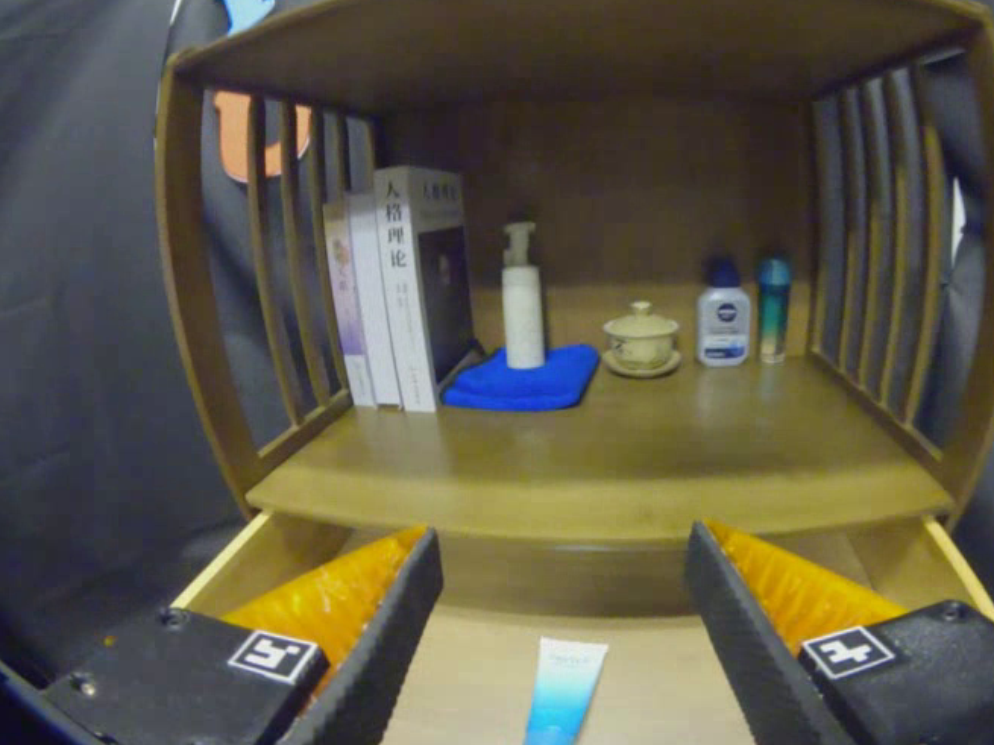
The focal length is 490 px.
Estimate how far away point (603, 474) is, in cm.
34.7
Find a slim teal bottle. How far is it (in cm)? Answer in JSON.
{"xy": [774, 273], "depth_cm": 52.5}
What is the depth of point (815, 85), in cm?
40.0
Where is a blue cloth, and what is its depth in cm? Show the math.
Pixel: (490, 387)
Edges: (455, 382), (593, 376)
Span in the image = √((593 - 455)² + (382 - 376)²) = 138 px
Real span ≈ 14.3 cm
Depth = focal length · real span / span in the image = 490 · 14.3 / 138 = 50.8 cm
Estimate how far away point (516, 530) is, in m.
0.285
